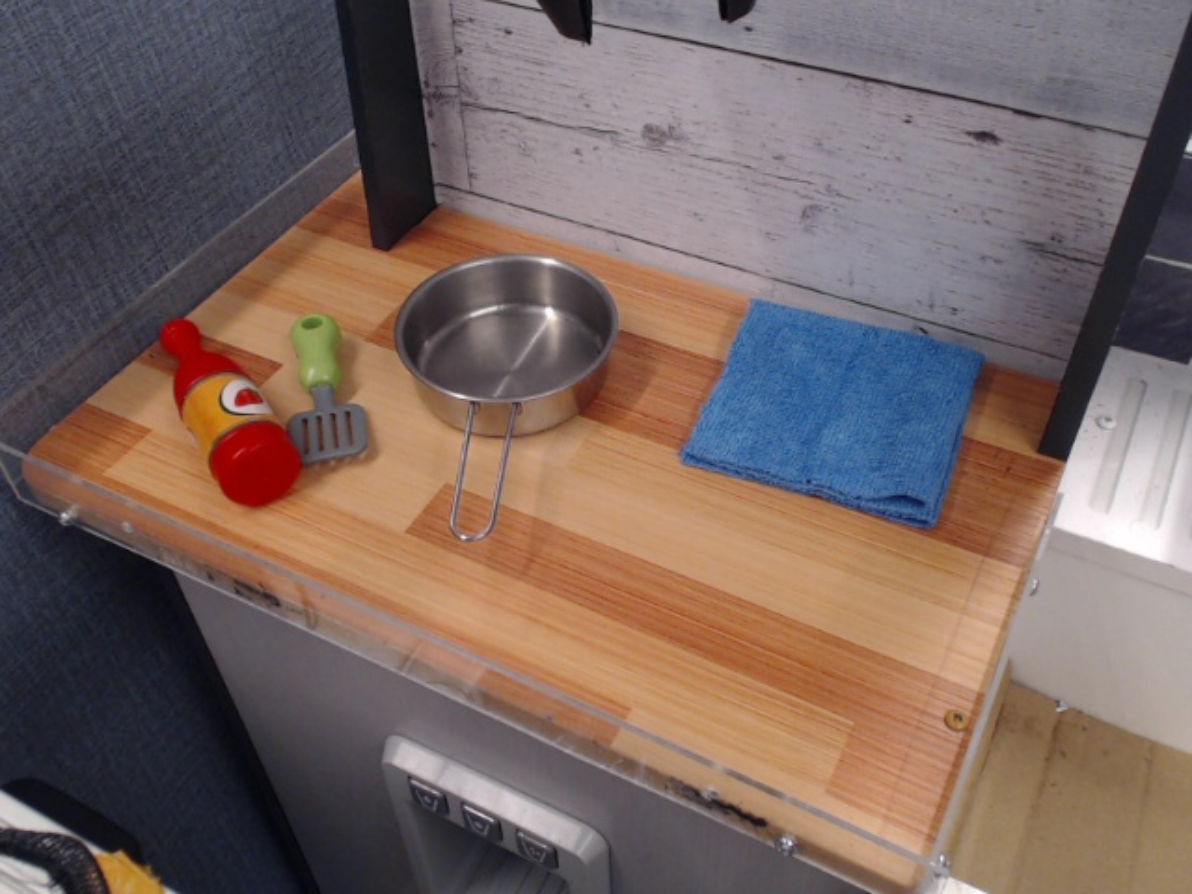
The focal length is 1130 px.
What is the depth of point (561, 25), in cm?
39.6
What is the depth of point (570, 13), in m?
0.39
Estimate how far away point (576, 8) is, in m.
0.39
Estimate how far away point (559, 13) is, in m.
0.39
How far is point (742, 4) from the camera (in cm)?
39.5
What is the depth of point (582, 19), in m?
0.39
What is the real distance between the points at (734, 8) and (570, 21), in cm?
5.8
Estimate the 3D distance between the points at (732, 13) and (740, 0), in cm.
1.0
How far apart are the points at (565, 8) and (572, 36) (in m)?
0.02
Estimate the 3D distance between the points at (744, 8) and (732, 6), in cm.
0.5
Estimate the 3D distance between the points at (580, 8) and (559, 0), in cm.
0.9
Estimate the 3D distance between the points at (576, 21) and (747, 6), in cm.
6.0
